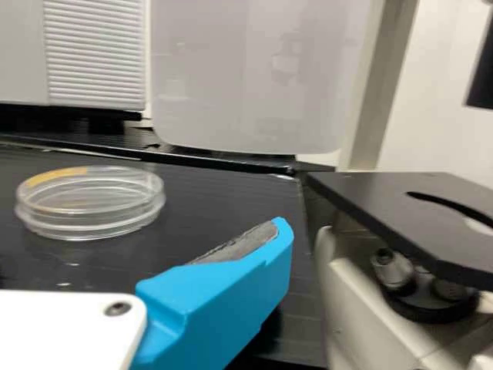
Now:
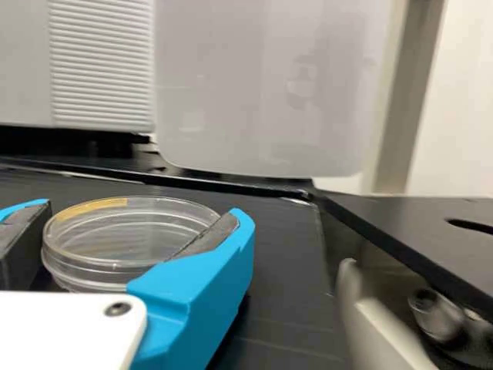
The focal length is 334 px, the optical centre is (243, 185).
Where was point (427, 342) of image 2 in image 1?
[384, 291]
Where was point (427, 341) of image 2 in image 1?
[384, 289]
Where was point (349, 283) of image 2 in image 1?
[325, 246]
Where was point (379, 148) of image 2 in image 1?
[356, 131]
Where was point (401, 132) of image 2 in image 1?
[376, 117]
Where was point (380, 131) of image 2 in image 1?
[357, 116]
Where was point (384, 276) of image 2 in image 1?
[354, 240]
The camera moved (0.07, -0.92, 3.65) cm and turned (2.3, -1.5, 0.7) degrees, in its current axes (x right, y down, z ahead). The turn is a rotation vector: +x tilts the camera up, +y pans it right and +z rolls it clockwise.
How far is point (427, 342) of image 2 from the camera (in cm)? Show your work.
Match in image 1: (384, 291)
Lens distortion: small
With the camera's turn undone = (384, 291) rotated by (-2.3, 1.5, -0.7) degrees = (398, 305)
Parallax in y = 305 − 342 = -37 px
Pixels from centre = 305 − 185 = 120 px
Depth = (focal length × move down − pixels from centre × move ahead) ÷ parallax = (334 × (-0.92) − 120 × 3.65) ÷ (-37) = (-307.28 − 438) ÷ (-37) = -745.28 ÷ (-37) = 20.1 cm
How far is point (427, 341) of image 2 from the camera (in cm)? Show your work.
Match in image 1: (384, 289)
Lens distortion: small
With the camera's turn undone = (384, 289) rotated by (-2.3, 1.5, -0.7) degrees = (398, 303)
Parallax in y = 303 − 341 = -38 px
Pixels from centre = 303 − 185 = 118 px
Depth = (focal length × move down − pixels from centre × move ahead) ÷ parallax = (334 × (-0.92) − 118 × 3.65) ÷ (-38) = (-307.28 − 430.7) ÷ (-38) = -737.98 ÷ (-38) = 19.4 cm
